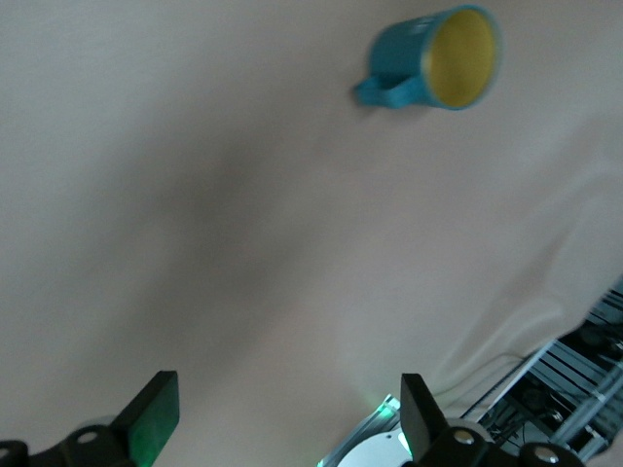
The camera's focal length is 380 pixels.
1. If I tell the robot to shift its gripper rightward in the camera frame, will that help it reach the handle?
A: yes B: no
A
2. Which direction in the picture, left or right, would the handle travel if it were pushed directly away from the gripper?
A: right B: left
A
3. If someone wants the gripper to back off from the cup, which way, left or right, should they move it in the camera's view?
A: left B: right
A
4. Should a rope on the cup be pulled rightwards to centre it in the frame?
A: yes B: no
B
